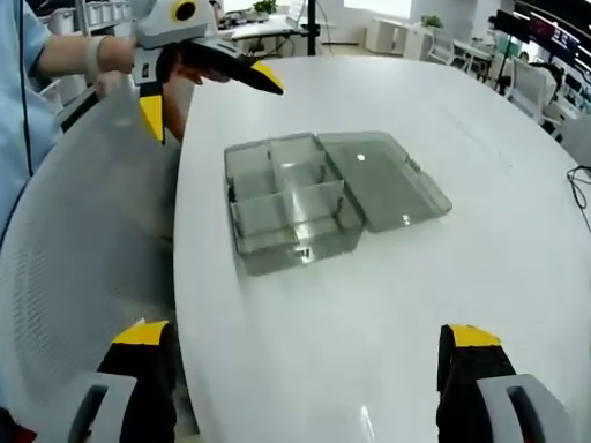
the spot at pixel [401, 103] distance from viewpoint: 48.4cm
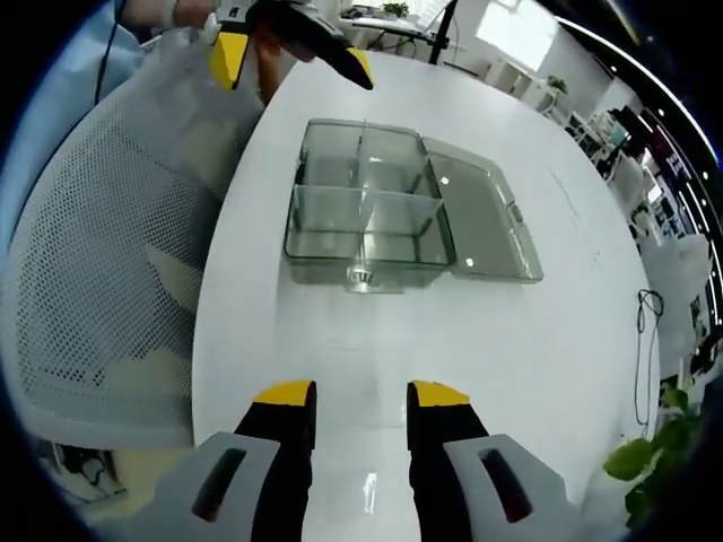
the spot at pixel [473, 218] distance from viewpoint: 21.0cm
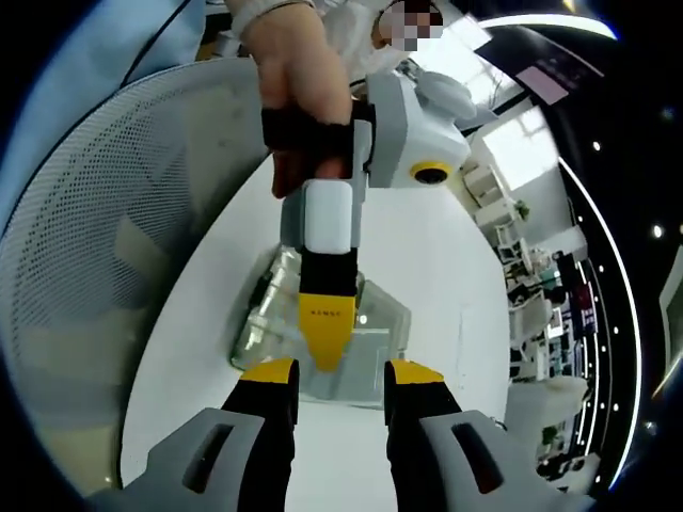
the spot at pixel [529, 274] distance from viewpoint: 288.4cm
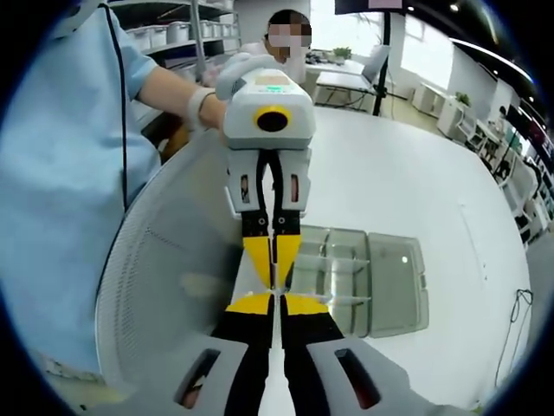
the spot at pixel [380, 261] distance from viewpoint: 25.1cm
